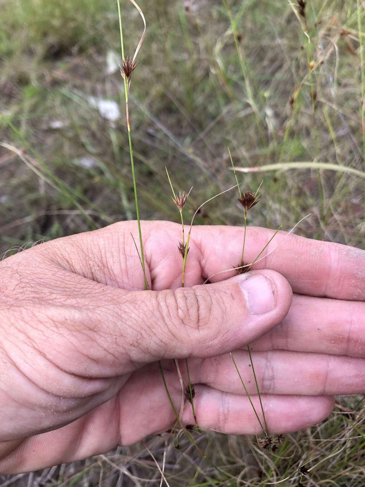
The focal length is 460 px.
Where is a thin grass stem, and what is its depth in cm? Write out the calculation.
Pixel: (182, 286)
Endpoints: (165, 167), (196, 424)
Span in the image = √((196 − 165)² + (424 − 167)²) = 259 px
Physical span ≈ 8.3 cm
Depth = focal length × physical span / span in the image = 460 × 8.3 / 259 = 14.7 cm
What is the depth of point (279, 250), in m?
0.16
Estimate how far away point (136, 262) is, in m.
0.16
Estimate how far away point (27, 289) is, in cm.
14.1
